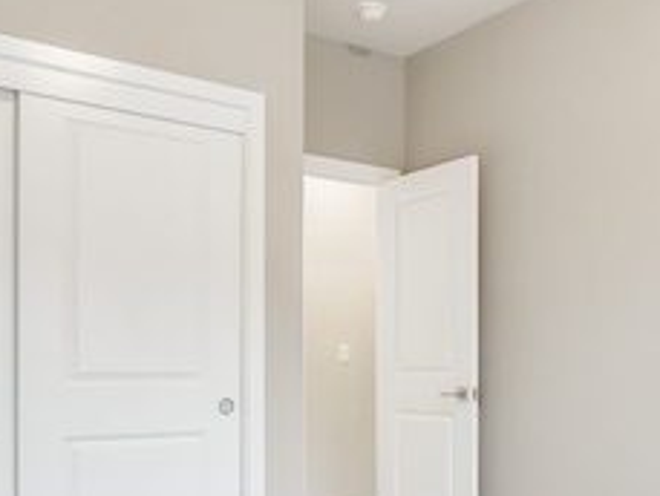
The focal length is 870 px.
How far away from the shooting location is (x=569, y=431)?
3.64m

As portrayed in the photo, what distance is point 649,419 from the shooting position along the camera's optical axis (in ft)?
10.6

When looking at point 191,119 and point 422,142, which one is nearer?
point 191,119

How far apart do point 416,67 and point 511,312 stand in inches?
61.3

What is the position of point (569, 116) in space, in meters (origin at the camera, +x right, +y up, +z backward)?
(1.06, 0.58, -3.81)

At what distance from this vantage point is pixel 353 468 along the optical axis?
19.2ft

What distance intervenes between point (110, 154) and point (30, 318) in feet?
2.10

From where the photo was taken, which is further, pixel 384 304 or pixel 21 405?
pixel 384 304

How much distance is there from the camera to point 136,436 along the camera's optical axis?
3.32 meters

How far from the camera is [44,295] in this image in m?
3.22

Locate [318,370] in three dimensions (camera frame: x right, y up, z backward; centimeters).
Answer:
(-5, -81, -584)

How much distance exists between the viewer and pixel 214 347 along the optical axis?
11.5 feet

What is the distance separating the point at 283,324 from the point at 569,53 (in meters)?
1.70

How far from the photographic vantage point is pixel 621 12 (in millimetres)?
3580

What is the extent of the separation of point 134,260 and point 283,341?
0.64 meters

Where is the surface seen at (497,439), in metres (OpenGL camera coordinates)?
(0.80, -0.92, -4.05)

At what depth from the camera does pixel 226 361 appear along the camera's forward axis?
351 centimetres

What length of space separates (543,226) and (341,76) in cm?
146

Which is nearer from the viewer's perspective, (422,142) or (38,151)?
(38,151)

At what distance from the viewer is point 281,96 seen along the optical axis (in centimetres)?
374

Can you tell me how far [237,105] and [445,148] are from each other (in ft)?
4.40
